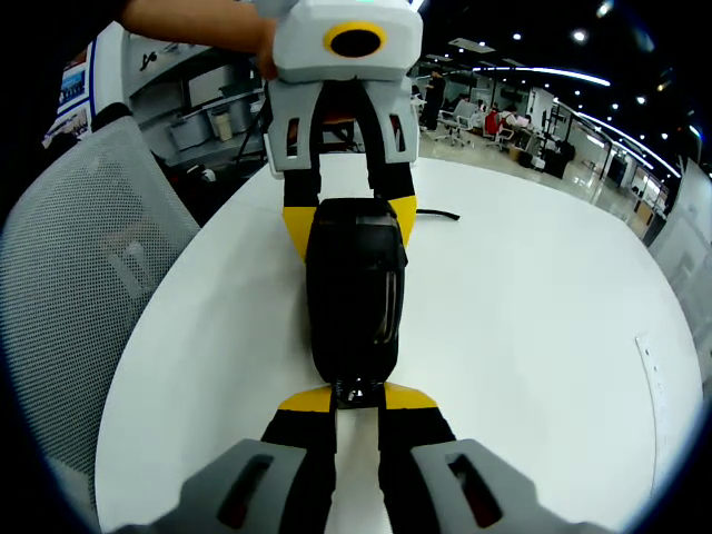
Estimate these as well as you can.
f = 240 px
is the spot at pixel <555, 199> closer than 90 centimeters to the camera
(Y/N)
Y

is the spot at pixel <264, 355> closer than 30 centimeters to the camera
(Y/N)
Y

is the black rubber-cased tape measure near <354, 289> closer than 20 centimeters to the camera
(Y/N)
Y

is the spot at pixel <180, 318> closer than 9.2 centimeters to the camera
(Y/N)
N

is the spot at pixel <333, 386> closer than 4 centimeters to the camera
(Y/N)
N

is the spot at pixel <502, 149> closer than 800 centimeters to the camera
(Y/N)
Y

